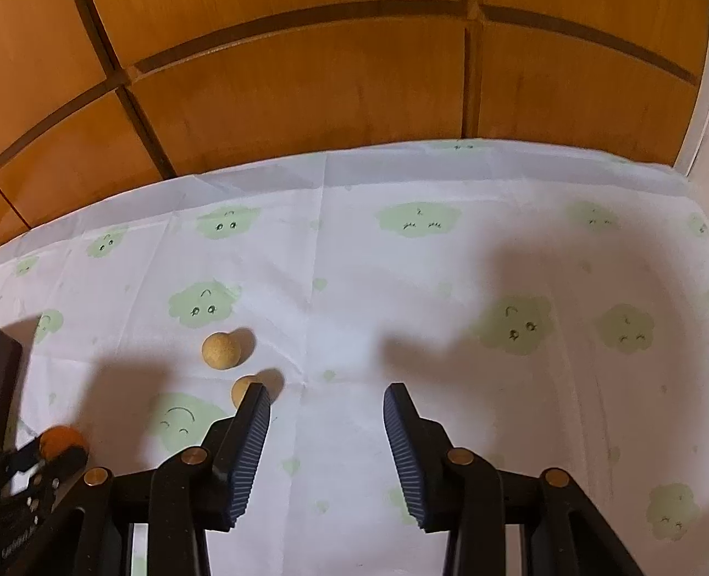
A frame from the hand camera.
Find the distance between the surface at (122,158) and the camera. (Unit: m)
~0.350 m
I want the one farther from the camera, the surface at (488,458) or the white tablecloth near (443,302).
the white tablecloth near (443,302)
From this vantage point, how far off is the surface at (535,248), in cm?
~25.2 cm
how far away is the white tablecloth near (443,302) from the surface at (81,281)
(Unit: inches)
~14.5 in
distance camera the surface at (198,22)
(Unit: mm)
~231 mm
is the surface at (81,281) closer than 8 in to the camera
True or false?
false
